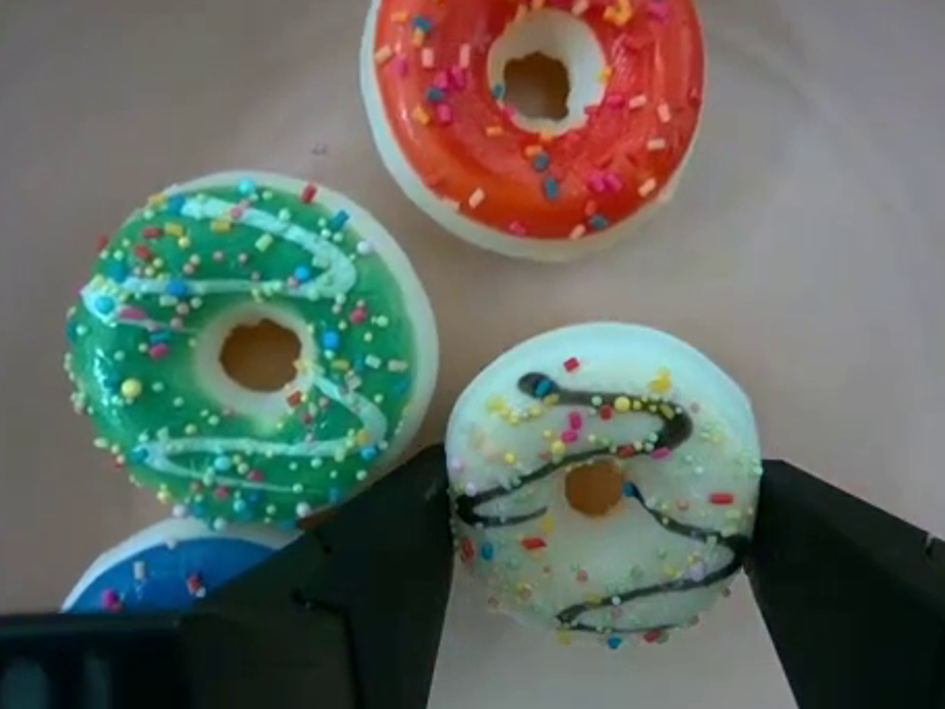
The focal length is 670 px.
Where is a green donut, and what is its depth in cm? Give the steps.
Position in the image: (248, 356)
Edge pixels: (129, 470), (376, 223)
Apparent size = sqrt((376 - 129)**2 + (470 - 223)**2) = 349 px
Actual size ~ 4.6 cm
Distance from the camera = focal length * actual size / apparent size = 670 * 4.6 / 349 = 8.8 cm
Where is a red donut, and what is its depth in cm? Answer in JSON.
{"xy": [536, 96], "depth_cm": 9.9}
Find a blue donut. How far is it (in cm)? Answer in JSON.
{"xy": [146, 581], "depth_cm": 9.5}
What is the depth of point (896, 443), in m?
0.130
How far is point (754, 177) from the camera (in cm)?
11.6
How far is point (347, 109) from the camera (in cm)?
10.1
